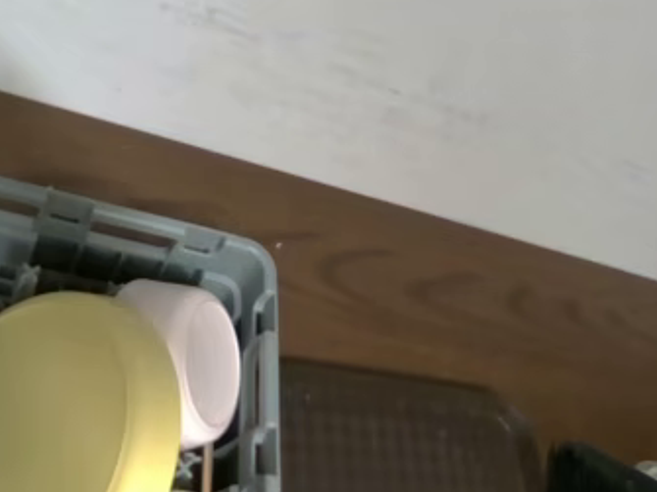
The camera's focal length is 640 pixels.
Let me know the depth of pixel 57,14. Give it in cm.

approximately 47.6 centimetres

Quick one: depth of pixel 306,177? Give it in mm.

approximately 668 millimetres

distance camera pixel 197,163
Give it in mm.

approximately 605 millimetres

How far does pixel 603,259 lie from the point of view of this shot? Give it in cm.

approximately 85.5 centimetres

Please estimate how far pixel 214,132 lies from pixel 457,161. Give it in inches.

approximately 9.8 inches

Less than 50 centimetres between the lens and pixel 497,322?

nope

